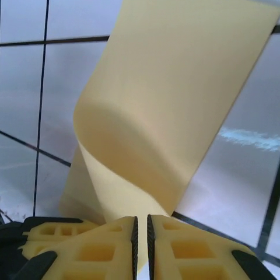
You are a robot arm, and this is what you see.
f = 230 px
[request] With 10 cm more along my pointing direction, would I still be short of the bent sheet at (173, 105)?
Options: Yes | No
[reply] No
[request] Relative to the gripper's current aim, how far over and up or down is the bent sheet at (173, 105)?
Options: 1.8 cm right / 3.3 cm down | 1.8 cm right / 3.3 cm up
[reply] 1.8 cm right / 3.3 cm up
